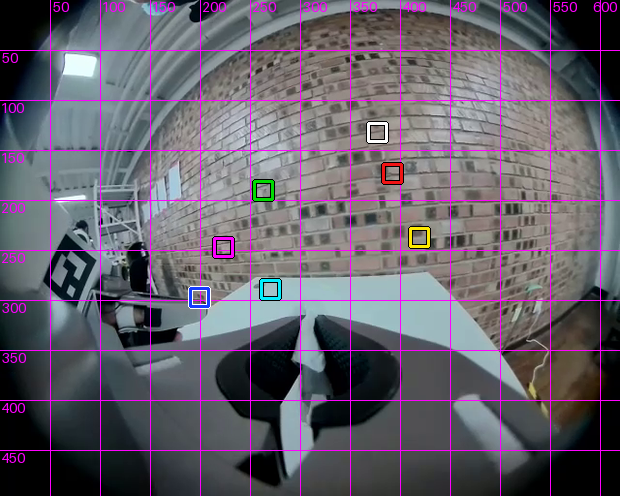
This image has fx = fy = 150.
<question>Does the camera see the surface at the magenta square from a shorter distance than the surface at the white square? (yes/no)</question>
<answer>No</answer>
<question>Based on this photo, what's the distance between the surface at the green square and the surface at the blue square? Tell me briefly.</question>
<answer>Best guess: 108.1 centimeters.</answer>
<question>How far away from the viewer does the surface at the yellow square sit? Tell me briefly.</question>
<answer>Roughly 48.7 centimeters from the viewpoint.</answer>
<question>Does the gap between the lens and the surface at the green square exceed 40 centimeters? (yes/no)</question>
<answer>Yes</answer>
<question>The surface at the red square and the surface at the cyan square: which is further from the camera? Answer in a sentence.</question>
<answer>That would be the surface at the cyan square.</answer>
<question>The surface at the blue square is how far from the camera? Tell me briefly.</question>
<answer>Somewhere near 101.7 centimeters.</answer>
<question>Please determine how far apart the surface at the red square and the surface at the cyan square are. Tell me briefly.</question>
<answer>Looks like 65.9 centimeters.</answer>
